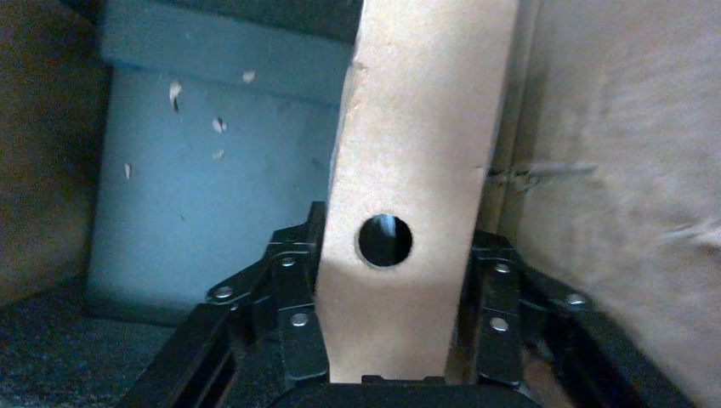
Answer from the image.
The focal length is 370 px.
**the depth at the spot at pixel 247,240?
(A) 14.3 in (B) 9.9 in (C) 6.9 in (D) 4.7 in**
B

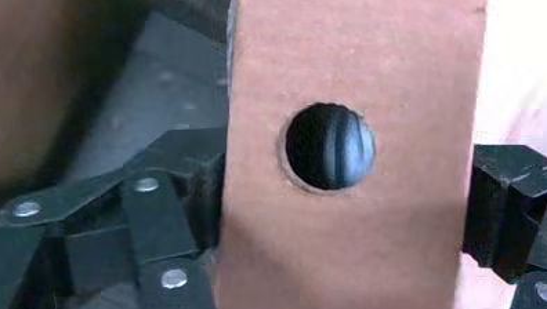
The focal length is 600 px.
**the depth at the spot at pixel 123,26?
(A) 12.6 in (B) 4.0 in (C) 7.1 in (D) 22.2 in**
D

